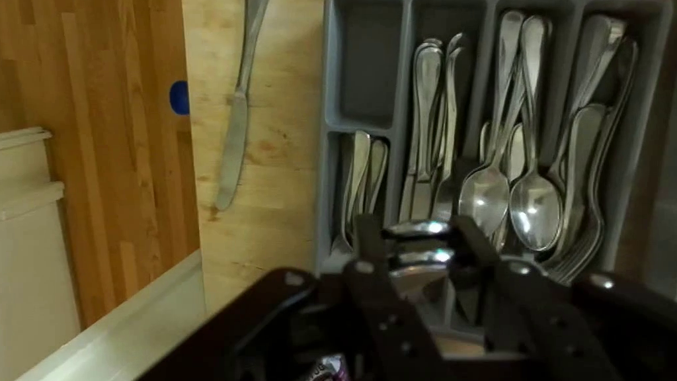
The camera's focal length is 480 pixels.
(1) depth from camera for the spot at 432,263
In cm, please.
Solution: approximately 15 cm
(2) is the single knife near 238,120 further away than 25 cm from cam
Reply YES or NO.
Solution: YES
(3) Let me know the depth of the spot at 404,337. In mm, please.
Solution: approximately 92 mm
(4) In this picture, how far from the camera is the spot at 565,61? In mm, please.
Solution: approximately 388 mm
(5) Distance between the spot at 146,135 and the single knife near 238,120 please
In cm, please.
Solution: approximately 121 cm
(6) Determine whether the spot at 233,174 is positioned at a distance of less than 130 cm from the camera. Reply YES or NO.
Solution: YES
